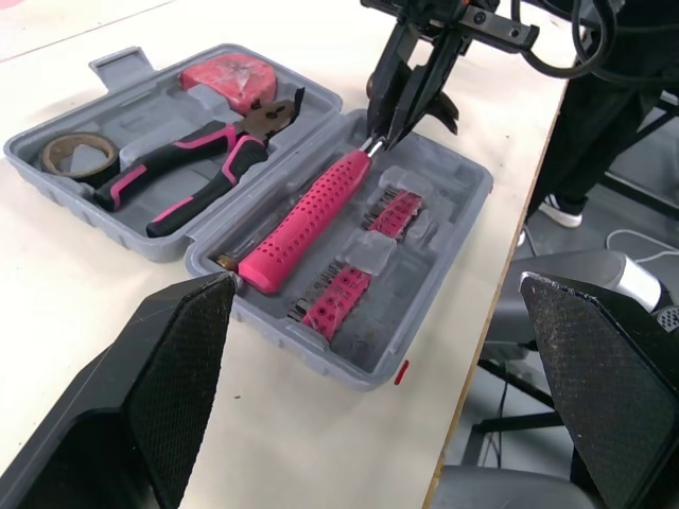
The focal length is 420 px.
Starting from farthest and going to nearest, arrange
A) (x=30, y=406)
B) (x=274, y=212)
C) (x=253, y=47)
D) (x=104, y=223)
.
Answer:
1. (x=253, y=47)
2. (x=274, y=212)
3. (x=104, y=223)
4. (x=30, y=406)

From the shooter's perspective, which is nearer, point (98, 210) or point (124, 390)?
point (124, 390)

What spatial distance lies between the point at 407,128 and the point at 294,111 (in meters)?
0.096

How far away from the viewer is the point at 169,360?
66 mm

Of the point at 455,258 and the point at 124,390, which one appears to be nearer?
the point at 124,390

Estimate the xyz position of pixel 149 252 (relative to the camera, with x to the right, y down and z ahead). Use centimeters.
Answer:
(-10.1, 0.0, 21.7)

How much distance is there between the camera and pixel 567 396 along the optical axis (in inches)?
3.26

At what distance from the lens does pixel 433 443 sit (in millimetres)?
198

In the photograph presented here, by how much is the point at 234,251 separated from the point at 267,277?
33 mm

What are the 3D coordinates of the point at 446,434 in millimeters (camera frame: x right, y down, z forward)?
(51, 89, 203)

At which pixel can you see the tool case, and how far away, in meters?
(467, 212), 0.278 meters

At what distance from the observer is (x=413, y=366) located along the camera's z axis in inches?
8.65

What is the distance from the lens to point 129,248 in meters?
0.222

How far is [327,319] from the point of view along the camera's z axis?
20.8cm

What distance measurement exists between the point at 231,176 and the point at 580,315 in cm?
21.6

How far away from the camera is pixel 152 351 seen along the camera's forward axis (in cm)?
6.3

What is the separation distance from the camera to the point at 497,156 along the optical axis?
0.361 m

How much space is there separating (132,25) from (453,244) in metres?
0.337
